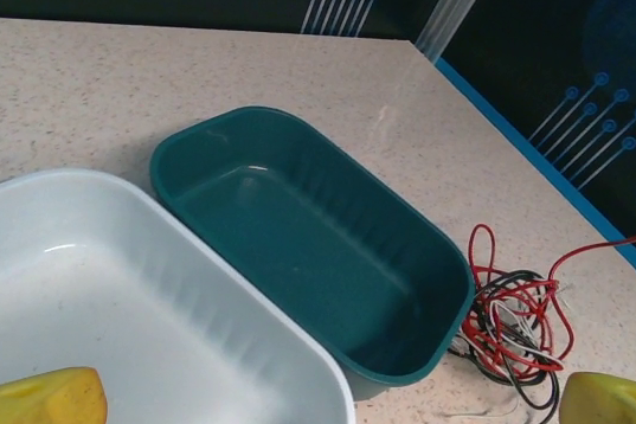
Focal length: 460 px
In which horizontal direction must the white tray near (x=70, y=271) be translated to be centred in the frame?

right

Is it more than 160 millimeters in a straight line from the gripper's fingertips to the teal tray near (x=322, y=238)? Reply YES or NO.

YES.

